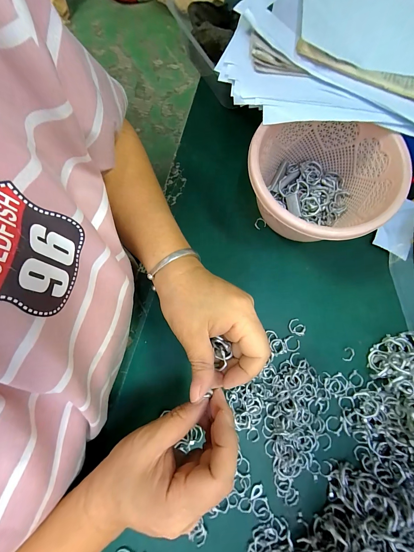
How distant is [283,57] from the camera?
241 mm

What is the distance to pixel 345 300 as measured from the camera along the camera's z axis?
29.7 centimetres

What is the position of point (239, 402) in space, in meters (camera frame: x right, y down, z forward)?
(0.036, 0.139, 0.267)

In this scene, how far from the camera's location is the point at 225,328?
0.18 m

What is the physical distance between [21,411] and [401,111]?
1.274 ft

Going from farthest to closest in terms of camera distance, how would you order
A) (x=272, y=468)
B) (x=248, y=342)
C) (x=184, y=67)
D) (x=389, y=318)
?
1. (x=184, y=67)
2. (x=389, y=318)
3. (x=272, y=468)
4. (x=248, y=342)

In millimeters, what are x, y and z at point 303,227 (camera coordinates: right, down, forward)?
(86, -43, 217)

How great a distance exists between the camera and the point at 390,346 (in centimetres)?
27.3

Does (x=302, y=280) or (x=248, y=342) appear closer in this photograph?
(x=248, y=342)

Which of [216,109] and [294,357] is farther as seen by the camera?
[216,109]

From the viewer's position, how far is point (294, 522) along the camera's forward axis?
0.804 feet

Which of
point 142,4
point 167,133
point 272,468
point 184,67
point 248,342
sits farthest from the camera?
point 142,4

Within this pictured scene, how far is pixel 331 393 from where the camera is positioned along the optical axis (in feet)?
0.88

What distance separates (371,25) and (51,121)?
1.221 feet

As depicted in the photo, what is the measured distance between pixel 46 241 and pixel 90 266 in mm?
35

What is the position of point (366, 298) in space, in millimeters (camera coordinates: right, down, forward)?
(196, 27, 298)

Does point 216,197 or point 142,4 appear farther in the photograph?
point 142,4

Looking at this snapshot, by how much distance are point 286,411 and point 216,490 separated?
0.13 meters

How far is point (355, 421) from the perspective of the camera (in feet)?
0.85

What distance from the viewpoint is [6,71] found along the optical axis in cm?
10.8

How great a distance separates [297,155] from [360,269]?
0.16 meters

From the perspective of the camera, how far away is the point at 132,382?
27.4cm

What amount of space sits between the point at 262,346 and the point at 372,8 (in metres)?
0.38
